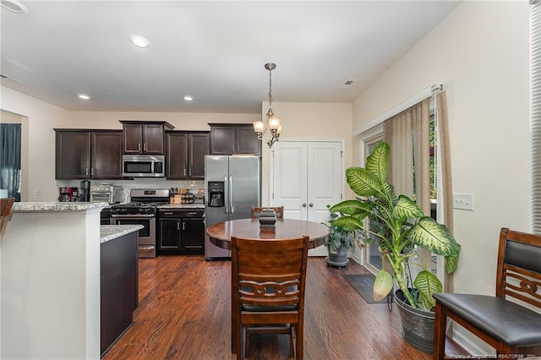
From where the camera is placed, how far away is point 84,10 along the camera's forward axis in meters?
1.93

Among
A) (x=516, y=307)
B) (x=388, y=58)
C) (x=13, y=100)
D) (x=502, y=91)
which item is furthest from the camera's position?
(x=13, y=100)

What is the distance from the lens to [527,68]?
1426mm

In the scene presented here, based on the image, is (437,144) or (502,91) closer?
(502,91)

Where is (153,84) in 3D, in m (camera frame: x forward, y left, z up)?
(3.38, 1.71, 1.40)

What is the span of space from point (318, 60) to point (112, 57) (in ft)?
7.77

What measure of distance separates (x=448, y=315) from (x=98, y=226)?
2332mm

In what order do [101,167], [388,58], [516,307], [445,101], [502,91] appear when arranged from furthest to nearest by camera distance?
[101,167], [388,58], [445,101], [502,91], [516,307]

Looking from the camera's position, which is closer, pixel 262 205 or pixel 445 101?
pixel 445 101

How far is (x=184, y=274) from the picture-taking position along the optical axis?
337 centimetres

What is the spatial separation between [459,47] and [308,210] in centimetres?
289

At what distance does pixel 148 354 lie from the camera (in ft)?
5.80

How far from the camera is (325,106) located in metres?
4.23

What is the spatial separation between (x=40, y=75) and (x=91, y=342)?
138 inches

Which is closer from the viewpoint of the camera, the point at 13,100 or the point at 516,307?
the point at 516,307

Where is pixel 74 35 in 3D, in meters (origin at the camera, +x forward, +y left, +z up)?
(2.25, 1.89, 1.40)

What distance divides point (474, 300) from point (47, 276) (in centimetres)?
263

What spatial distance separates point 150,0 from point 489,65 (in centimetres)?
257

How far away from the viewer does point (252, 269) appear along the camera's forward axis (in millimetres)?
1371

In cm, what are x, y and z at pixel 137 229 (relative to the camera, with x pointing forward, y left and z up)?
(219, 125, -47)

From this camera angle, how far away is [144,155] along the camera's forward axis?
14.5 ft

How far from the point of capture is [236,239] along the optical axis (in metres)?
1.33

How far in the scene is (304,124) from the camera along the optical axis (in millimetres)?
4195
